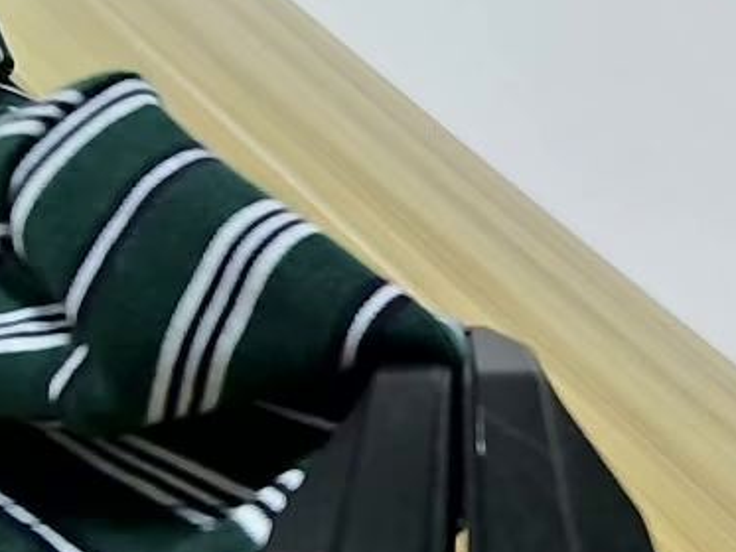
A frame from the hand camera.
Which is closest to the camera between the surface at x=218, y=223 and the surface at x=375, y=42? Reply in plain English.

Going with the surface at x=218, y=223.

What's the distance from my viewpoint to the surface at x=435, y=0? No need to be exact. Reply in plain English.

The depth is 25 inches.

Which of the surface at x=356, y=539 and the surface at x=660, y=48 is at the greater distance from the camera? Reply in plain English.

The surface at x=660, y=48 is further.

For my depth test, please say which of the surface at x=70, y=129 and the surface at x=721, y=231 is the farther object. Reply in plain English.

That would be the surface at x=721, y=231.

